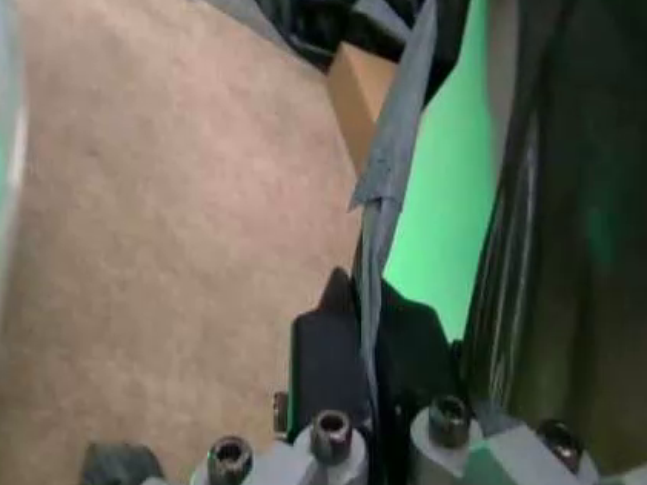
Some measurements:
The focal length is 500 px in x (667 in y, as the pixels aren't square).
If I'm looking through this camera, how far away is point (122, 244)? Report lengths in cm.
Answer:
43.0 cm.
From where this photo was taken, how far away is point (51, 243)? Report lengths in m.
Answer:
0.393 m.
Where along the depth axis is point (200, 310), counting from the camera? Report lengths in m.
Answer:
0.439 m.
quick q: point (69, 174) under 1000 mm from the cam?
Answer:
Yes.
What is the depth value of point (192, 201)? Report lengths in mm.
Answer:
504 mm.
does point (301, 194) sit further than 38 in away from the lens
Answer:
No.
